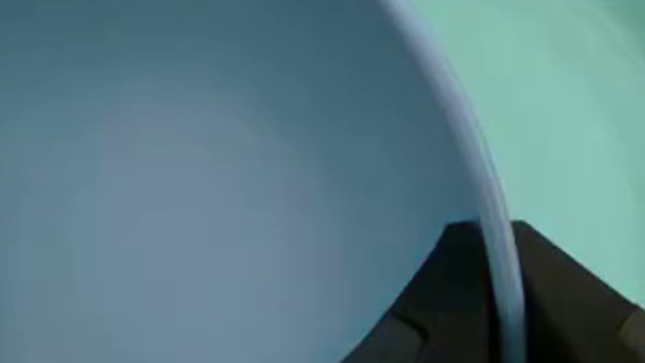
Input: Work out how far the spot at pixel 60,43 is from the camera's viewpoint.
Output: 0.134 metres
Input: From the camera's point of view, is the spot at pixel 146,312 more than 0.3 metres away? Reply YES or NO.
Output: NO
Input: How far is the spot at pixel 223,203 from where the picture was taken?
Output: 0.135 metres
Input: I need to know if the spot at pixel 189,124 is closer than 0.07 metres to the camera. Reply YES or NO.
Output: NO
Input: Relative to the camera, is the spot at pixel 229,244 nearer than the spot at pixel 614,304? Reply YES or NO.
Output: NO
